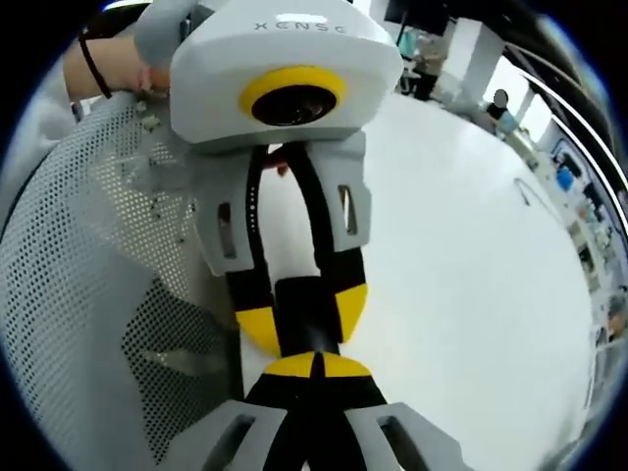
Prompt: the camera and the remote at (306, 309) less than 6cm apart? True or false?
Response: False.

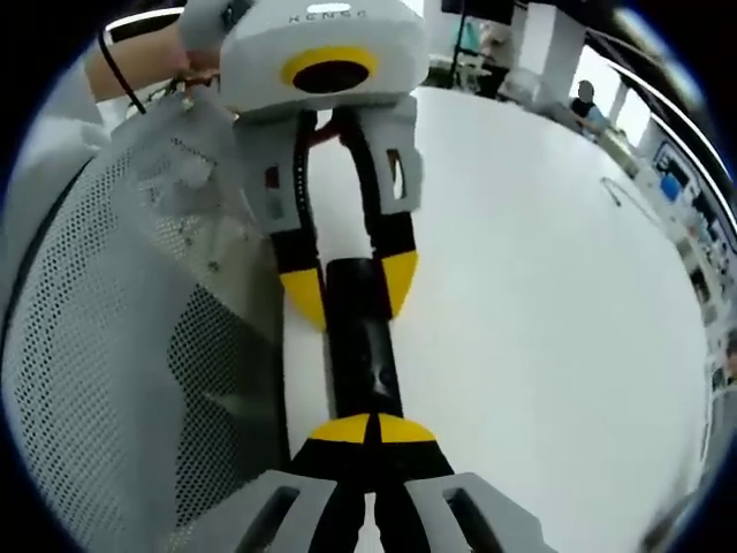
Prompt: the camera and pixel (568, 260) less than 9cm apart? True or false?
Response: False.

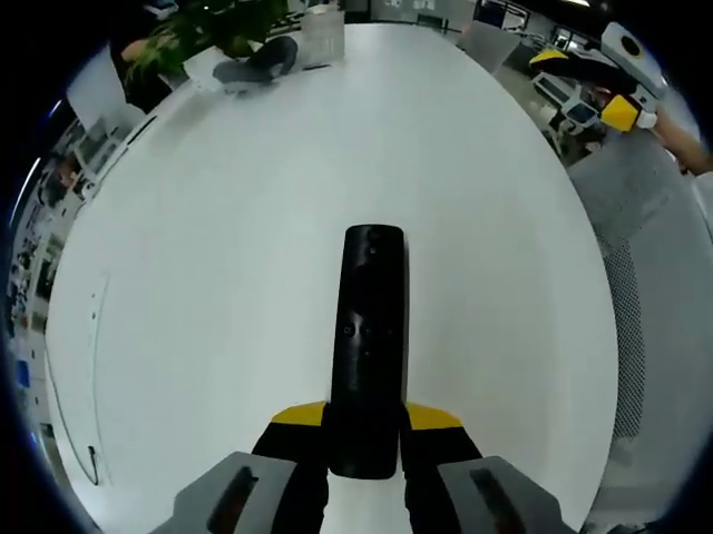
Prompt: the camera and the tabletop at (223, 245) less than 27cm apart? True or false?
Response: True.

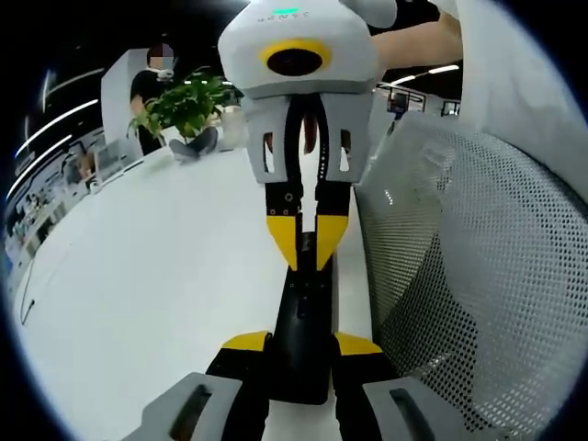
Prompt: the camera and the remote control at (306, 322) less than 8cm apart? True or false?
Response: False.

